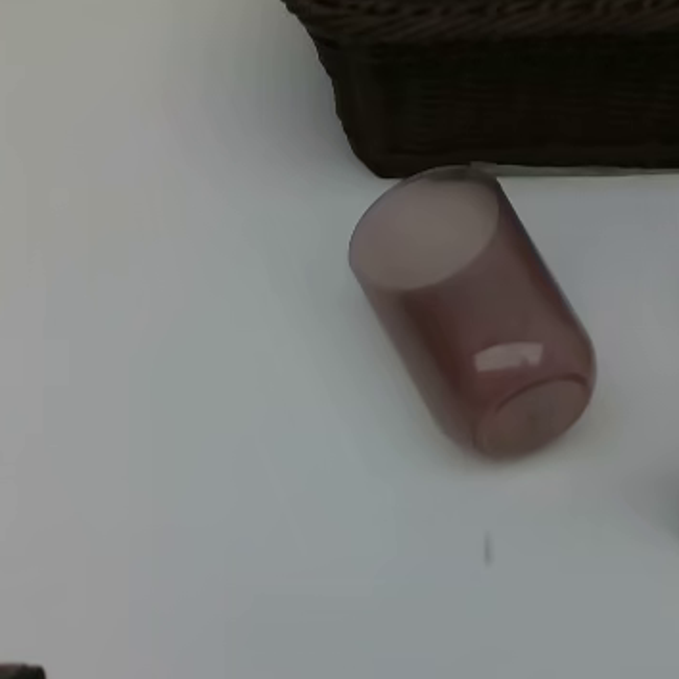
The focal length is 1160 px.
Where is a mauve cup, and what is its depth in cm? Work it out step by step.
Pixel: (470, 305)
Endpoints: (402, 182), (547, 441)
Size in pixels = √((547 - 402)² + (441 - 182)²) = 297 px
Real size ≈ 11.2 cm
Depth = focal length · real size / size in pixels = 1160 · 11.2 / 297 = 43.7 cm
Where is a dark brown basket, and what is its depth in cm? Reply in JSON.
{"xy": [662, 56], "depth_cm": 47.1}
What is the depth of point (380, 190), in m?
0.529
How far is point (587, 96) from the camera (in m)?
0.490
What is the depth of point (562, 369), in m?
0.399
